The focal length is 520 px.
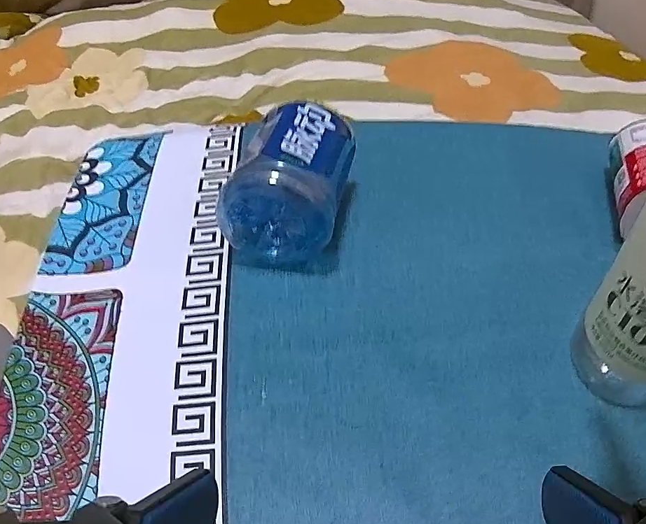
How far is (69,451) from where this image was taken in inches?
8.64

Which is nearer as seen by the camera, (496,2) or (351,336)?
(351,336)

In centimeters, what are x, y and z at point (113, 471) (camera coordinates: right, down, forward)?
(-9.9, 9.2, 21.3)

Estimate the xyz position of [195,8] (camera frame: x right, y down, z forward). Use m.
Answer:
(-0.273, -0.538, 0.982)

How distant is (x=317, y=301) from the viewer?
276 mm

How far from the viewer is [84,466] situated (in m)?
0.215

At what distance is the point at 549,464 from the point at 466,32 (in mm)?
896

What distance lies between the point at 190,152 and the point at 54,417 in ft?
0.690

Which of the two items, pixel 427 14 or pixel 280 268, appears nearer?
pixel 280 268

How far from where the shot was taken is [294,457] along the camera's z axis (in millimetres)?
219

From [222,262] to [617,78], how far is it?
2.840ft

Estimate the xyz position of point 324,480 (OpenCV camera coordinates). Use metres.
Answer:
(-0.001, 0.093, 0.211)

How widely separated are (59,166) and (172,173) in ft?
1.428

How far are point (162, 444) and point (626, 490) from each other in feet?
0.725

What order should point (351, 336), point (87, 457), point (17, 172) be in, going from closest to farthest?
point (87, 457) < point (351, 336) < point (17, 172)

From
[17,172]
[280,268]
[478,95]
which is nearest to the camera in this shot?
[280,268]

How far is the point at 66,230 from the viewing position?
0.317m

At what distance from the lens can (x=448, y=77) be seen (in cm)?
79.5

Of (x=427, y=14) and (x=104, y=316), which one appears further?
(x=427, y=14)

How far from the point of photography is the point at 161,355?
0.256 m

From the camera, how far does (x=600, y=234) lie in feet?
1.018

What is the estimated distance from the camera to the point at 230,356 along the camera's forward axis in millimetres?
255

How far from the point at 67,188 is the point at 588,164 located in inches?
24.13
